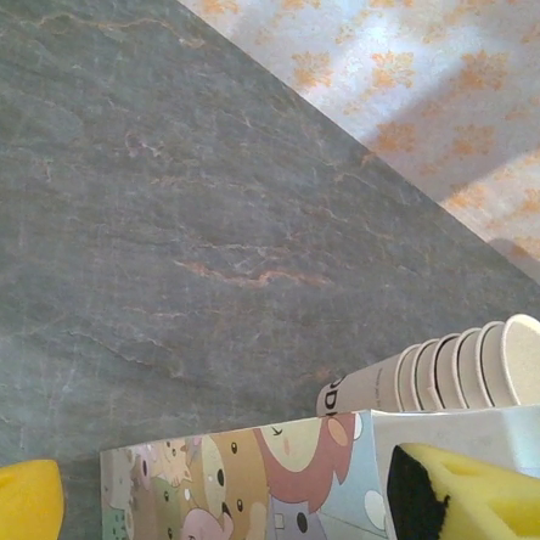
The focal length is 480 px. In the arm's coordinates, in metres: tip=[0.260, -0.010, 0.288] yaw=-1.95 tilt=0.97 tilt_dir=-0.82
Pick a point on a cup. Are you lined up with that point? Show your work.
Cup: at (446, 365)
Where the gripper would land if lowered straight down: (4, 484)
Gap right in the image: about 0.259 m
Gap up in the image: about 0.079 m
Image right, in the arm's axes = (cos(yaw), sin(yaw)) = (cos(-1.95), sin(-1.95)) = (-0.370, -0.929)
Image up, in the arm's axes = (-sin(yaw), cos(yaw)) = (0.929, -0.370)
Move = gap right * image right + gap up * image up = 0.259 * (-0.370, -0.929) + 0.079 * (0.929, -0.370) = (-0.022, -0.270) m
Target = tip + move = (0.260, -0.010) + (-0.022, -0.270) = (0.238, -0.280) m
Distance to move = sqrt((-0.022)^2 + (-0.270)^2) = 0.271 m
Lined up (within 0.02 m)? 0.271 >= 0.02, so no
